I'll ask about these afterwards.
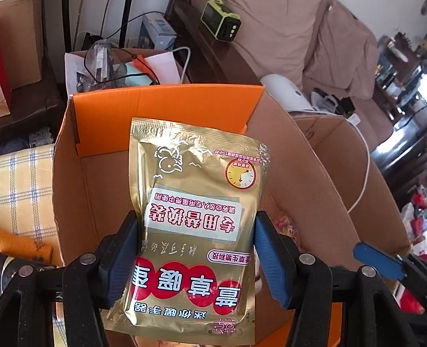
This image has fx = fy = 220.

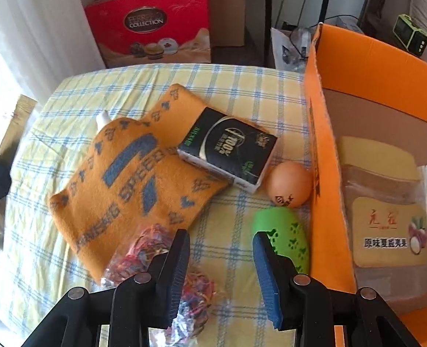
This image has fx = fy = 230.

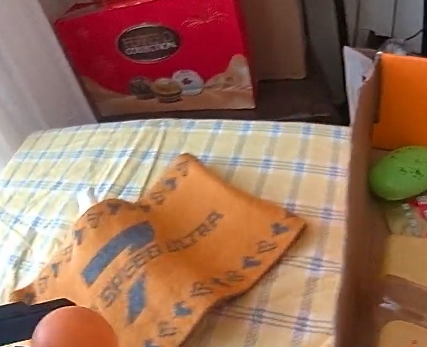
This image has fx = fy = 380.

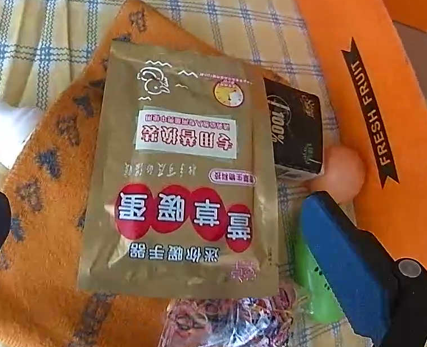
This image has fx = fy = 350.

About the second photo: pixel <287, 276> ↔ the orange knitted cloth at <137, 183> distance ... 140 millimetres
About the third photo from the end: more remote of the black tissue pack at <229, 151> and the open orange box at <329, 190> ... the black tissue pack
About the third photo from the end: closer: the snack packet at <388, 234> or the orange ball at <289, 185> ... the snack packet
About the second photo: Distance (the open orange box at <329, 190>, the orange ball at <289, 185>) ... 48 millimetres
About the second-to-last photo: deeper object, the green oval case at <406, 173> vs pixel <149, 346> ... the green oval case at <406, 173>
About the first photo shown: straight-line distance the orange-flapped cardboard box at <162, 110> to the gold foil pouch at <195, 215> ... 152 millimetres
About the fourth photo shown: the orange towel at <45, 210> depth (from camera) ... 136 millimetres
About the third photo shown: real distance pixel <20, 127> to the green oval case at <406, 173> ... 484 millimetres
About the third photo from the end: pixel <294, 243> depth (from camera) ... 149 millimetres
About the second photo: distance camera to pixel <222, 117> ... 195 millimetres
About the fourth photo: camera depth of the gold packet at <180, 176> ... 152 millimetres
